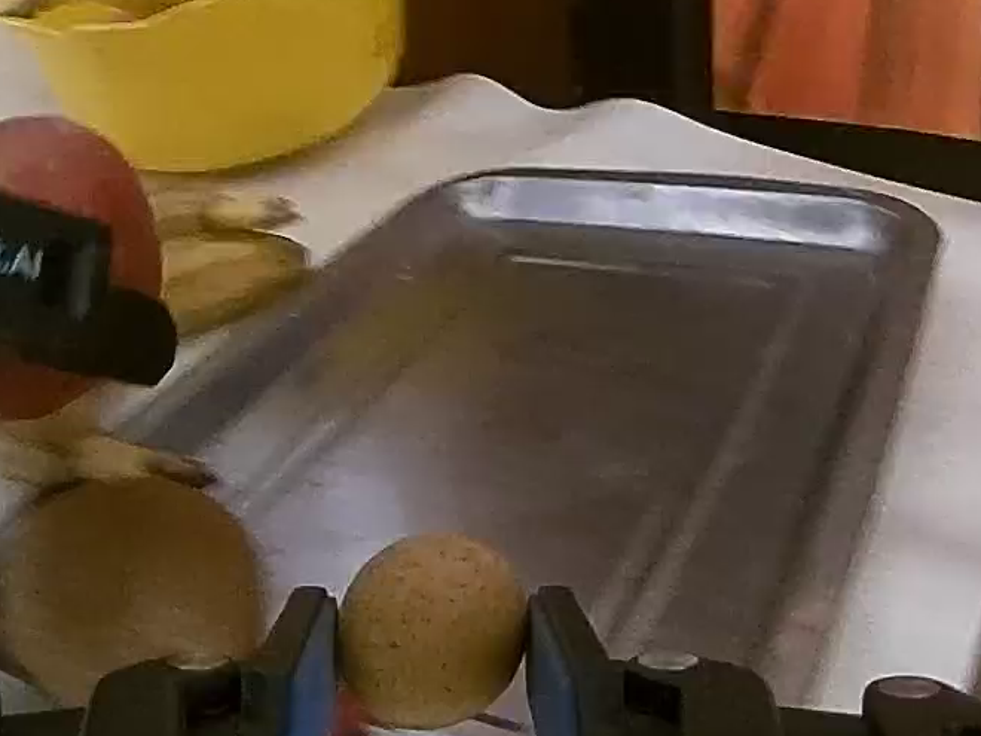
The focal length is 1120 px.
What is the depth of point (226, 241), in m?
0.380
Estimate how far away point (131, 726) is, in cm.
8.1
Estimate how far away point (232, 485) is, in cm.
30.3
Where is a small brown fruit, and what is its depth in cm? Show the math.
Location: (431, 653)
Edges: (434, 533), (434, 730)
Apparent size = 730 − 533 = 197 px
Physical size ≈ 2.4 cm
Distance = focal length × physical size / apparent size = 1120 × 2.4 / 197 = 13.6 cm
